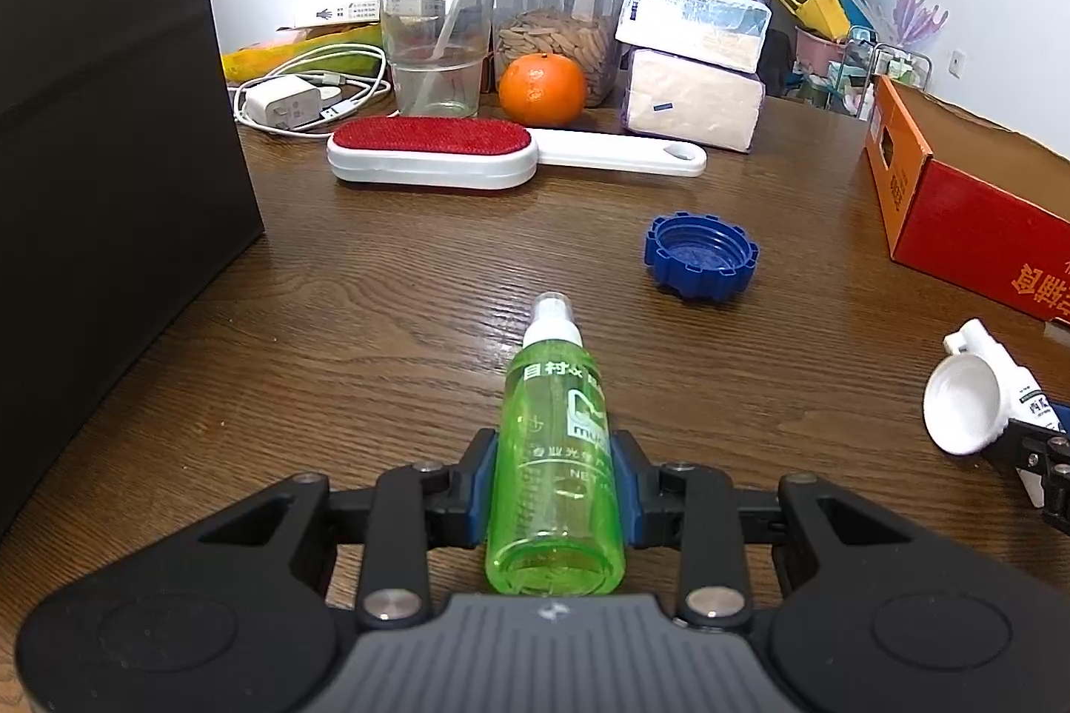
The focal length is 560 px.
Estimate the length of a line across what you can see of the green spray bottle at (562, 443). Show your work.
Real size: about 2.7 cm
Edges: (498, 443), (608, 443)
Size in pixels = 608 - 498 = 110 px
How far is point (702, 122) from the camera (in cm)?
38.8
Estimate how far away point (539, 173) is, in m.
0.344
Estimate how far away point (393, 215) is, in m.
0.298
